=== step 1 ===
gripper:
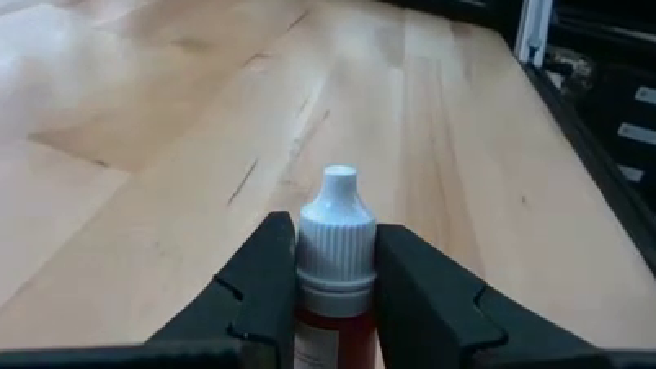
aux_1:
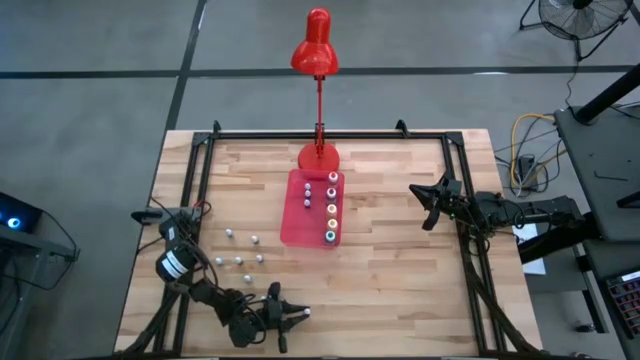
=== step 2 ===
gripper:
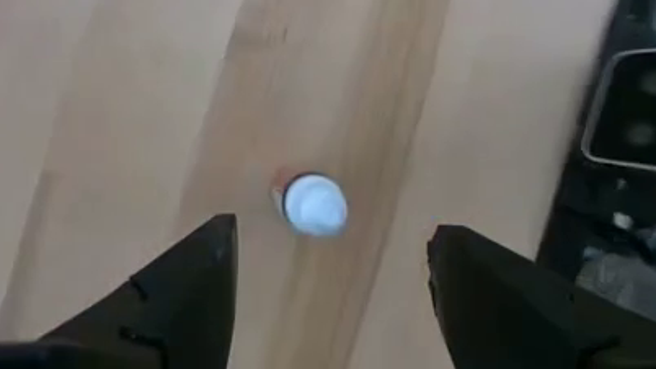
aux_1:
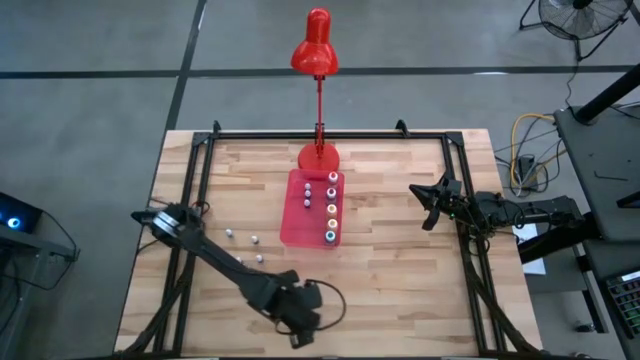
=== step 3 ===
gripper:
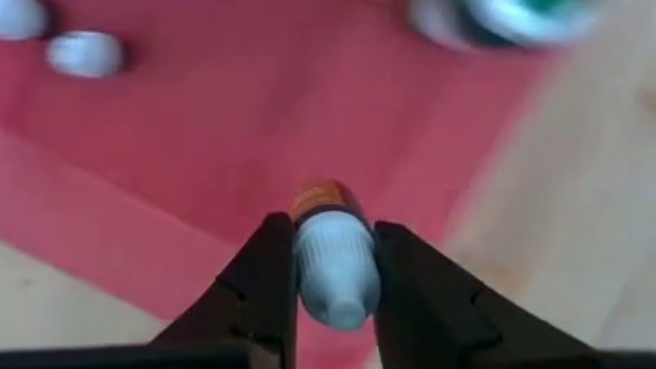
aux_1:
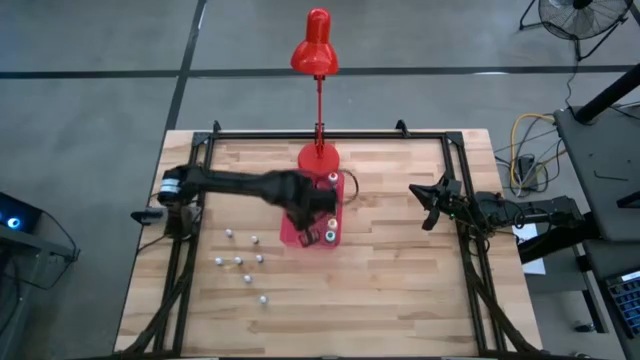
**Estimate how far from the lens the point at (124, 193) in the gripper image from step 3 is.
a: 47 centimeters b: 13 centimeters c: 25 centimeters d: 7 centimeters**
c

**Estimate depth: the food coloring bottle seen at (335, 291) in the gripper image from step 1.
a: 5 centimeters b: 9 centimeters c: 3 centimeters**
b

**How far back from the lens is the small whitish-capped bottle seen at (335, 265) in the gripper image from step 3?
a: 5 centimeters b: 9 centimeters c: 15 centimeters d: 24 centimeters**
b

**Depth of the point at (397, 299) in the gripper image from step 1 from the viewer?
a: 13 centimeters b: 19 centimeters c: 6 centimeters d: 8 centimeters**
d

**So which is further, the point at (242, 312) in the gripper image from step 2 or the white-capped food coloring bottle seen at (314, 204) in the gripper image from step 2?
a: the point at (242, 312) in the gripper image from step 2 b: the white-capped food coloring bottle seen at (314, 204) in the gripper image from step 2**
a

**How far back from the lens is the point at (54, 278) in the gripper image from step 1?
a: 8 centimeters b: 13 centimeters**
b

